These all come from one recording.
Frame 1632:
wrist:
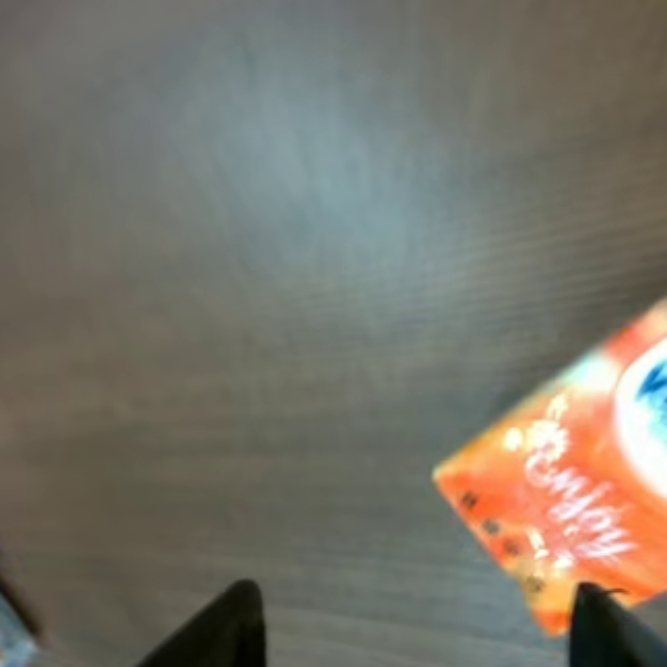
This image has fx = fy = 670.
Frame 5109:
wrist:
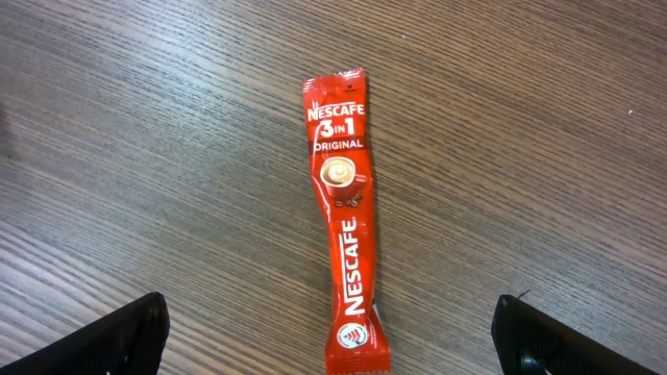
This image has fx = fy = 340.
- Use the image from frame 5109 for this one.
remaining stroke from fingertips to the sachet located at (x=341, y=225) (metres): 0.076
